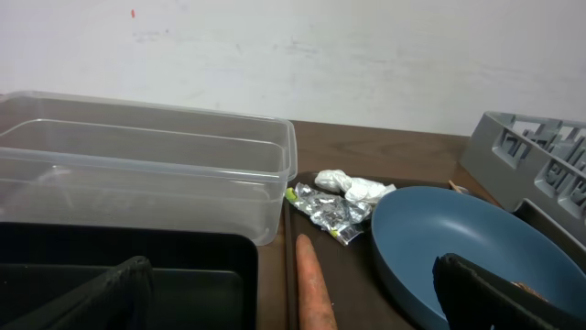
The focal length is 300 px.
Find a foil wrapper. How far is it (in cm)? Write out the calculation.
Pixel: (336, 214)
Edges: (300, 183), (361, 228)
Apparent size = √((361 - 300)² + (228 - 183)²) = 76 px
True size ≈ 9.2 cm
Distance = focal length · true size / apparent size = 300 · 9.2 / 76 = 36.3 cm
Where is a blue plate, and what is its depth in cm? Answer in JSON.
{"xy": [432, 221], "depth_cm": 36.6}
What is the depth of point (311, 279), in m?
0.259
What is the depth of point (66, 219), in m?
0.279
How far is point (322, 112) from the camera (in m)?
0.617
